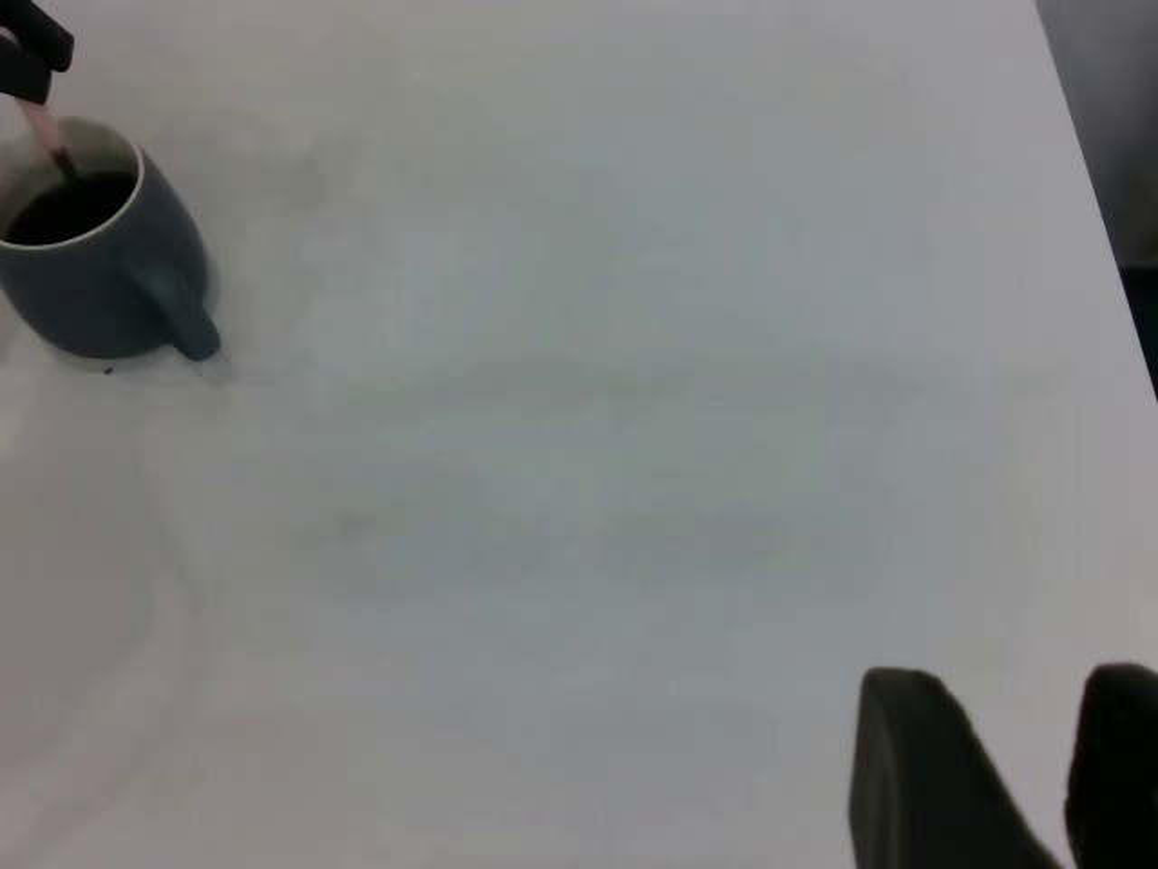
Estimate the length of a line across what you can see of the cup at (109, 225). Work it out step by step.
Actual size ≈ 11.1 cm
Opposite edges: (109, 127), (109, 359)
Size in the image = 359 - 127 = 232 px
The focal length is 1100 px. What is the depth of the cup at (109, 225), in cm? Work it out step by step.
Distance from the camera = focal length * actual size / size in the image = 1100 * 11.1 / 232 = 52.6 cm
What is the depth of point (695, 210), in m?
0.613
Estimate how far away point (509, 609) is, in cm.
49.5
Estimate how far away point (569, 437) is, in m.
0.539
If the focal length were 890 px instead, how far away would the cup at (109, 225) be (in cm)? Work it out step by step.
Distance from the camera = focal length * actual size / size in the image = 890 * 11.1 / 232 = 42.6 cm
